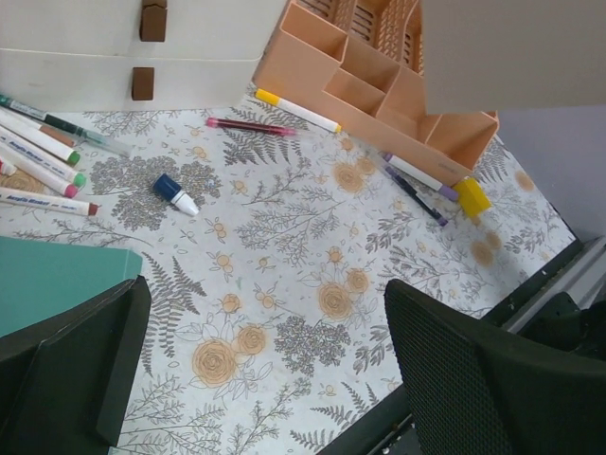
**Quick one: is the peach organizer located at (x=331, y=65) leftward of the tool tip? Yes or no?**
No

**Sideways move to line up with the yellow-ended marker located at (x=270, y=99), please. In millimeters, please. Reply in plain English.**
1 millimetre right to line up with the yellow-ended marker located at (x=270, y=99).

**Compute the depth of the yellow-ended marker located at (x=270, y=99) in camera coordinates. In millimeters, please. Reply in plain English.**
Roughly 523 millimetres from the viewpoint.

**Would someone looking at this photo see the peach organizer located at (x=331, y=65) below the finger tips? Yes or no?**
No.

